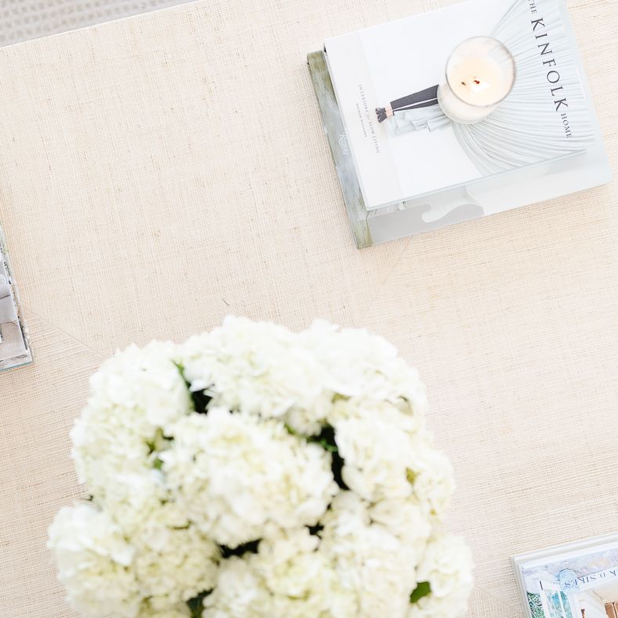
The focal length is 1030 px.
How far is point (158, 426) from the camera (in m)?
0.90
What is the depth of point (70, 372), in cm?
124.8
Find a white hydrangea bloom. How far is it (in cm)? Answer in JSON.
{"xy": [246, 477], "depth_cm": 84.2}
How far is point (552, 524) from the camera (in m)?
1.25
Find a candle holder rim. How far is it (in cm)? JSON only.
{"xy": [506, 53], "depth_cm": 118.3}
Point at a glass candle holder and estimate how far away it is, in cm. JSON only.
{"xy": [476, 79], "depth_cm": 118.4}
